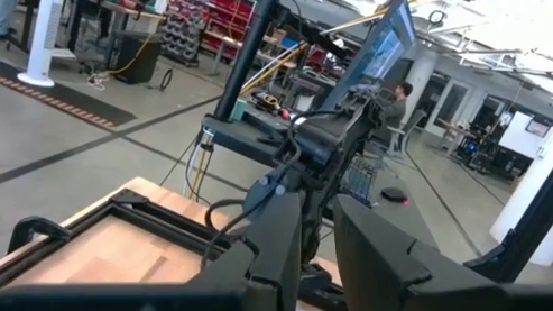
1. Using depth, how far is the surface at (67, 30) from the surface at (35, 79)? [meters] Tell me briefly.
About 1.1 metres apart.
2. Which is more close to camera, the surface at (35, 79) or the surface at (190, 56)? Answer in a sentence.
The surface at (35, 79) sits closer.
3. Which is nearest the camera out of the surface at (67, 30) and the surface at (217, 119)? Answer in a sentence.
The surface at (217, 119) is closer.
